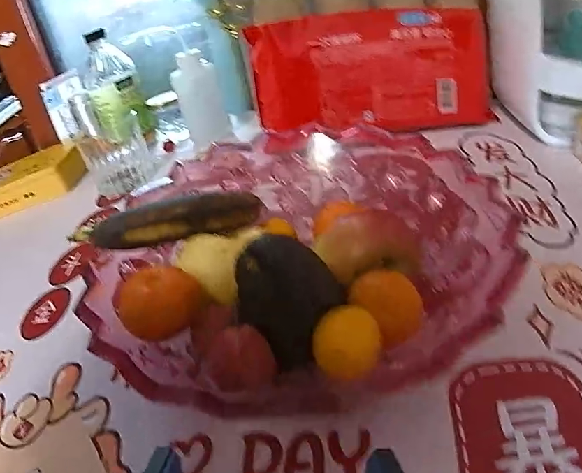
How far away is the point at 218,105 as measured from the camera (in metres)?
0.55

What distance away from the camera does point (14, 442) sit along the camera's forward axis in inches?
9.11

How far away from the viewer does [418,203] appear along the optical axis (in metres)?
0.31

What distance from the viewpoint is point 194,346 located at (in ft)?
0.74

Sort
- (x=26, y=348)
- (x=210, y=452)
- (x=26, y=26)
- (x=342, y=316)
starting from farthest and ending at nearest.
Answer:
(x=26, y=26)
(x=26, y=348)
(x=210, y=452)
(x=342, y=316)

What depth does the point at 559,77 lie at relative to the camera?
38.7 centimetres

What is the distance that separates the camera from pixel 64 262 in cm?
40.4

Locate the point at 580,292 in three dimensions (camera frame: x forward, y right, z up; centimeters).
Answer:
(26.6, 21.7, -2.7)

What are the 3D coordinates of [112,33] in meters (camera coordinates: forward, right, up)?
(0.600, -0.274, 0.349)

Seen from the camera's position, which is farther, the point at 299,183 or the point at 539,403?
the point at 299,183

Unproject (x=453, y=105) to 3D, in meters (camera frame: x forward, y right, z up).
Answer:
(0.480, 0.194, 0.169)

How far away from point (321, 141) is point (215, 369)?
0.23 m

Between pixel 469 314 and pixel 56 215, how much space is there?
0.50 metres

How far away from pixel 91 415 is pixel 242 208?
0.17 meters

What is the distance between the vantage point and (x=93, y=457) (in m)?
0.22

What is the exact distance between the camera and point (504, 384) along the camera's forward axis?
8.61 inches

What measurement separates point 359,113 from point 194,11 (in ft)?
1.07

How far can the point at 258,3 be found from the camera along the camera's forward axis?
40.9cm

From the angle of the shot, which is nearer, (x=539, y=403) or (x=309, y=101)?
(x=539, y=403)

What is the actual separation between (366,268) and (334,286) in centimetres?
3.4

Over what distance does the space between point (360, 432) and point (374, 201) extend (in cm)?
18.6

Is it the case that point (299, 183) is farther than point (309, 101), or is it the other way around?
point (309, 101)

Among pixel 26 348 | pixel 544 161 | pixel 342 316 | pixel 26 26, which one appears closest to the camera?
pixel 342 316
